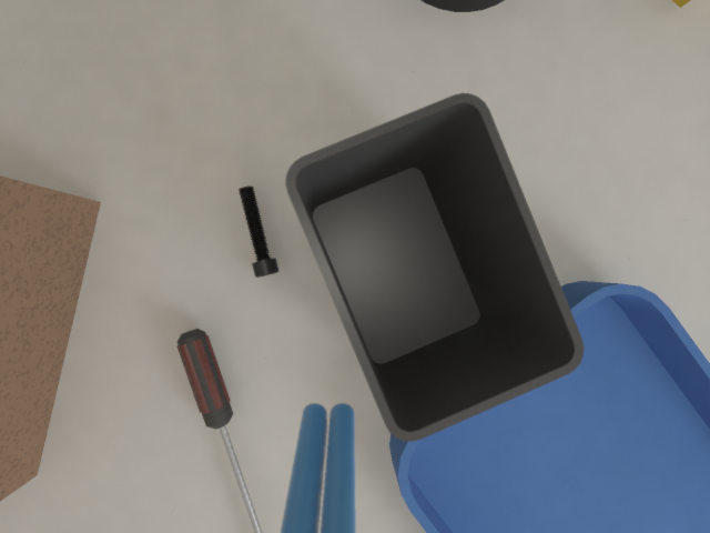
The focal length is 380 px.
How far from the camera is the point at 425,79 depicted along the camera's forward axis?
0.679 feet

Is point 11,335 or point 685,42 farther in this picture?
point 685,42

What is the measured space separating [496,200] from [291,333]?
0.124 metres

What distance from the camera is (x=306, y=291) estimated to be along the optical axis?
0.205 m

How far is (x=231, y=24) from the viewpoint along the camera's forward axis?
20.2cm

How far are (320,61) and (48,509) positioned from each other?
0.899 feet

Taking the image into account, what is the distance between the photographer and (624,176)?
0.697ft

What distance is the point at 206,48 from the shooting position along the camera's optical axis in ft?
0.662

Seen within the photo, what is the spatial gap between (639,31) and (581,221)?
0.110 m

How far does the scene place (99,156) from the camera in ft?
0.655

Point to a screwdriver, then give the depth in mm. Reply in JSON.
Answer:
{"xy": [212, 399], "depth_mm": 189}

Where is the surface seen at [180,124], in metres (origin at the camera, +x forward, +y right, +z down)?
(0.201, -0.092, -0.074)

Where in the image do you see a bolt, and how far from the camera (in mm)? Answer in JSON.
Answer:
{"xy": [257, 234], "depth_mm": 195}

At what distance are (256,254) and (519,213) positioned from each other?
0.423 feet

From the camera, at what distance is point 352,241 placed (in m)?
0.203

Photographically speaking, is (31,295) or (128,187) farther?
(128,187)

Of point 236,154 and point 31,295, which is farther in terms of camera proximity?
point 236,154

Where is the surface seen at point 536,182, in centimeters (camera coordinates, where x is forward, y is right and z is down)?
(21.0, 9.9, -4.6)

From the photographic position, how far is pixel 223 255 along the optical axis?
20.3 cm

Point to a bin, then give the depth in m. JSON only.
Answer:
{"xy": [435, 265], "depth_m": 0.205}
